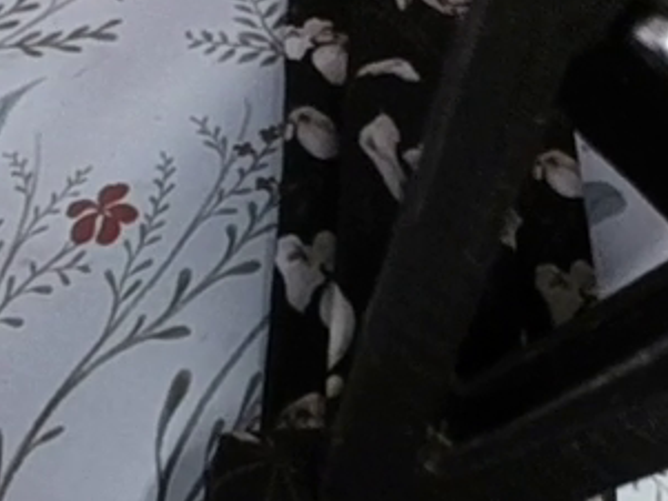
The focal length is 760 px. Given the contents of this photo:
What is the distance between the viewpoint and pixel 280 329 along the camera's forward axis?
0.122 meters

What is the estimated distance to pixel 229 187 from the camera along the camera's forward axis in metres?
0.146

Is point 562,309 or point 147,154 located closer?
point 562,309

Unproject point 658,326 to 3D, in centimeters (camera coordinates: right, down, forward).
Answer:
(3.8, 0.8, 8.2)

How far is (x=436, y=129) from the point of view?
0.230 ft

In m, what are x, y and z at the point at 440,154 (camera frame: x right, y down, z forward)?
(0.010, -0.009, 0.070)

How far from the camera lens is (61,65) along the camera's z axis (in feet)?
0.538

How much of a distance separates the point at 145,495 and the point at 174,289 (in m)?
0.037

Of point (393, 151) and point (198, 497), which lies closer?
point (198, 497)

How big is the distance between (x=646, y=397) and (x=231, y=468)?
5.0 cm

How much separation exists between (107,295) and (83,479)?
0.034 meters

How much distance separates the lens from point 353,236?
12.8 cm

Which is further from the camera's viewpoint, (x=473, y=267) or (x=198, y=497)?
(x=198, y=497)

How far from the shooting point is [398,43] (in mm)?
156

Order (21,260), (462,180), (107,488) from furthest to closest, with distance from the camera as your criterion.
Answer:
(21,260)
(107,488)
(462,180)

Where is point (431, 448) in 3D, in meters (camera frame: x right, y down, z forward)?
(0.011, 0.022, 0.081)

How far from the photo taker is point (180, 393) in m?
0.121

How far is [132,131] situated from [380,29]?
5.6 centimetres

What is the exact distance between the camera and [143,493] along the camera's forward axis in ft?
0.365

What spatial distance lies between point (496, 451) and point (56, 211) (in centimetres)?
9.9

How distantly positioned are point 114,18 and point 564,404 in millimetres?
143

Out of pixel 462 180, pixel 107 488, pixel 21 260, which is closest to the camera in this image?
pixel 462 180

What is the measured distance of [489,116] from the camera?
66 mm
